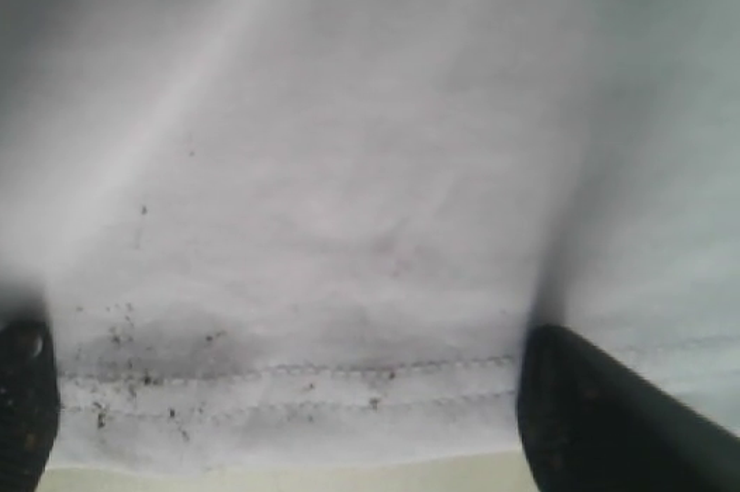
Prompt: Tell me the sideways offset of the hem at (304, 387) relative to the end effector.
Response: right: 0.3 centimeters

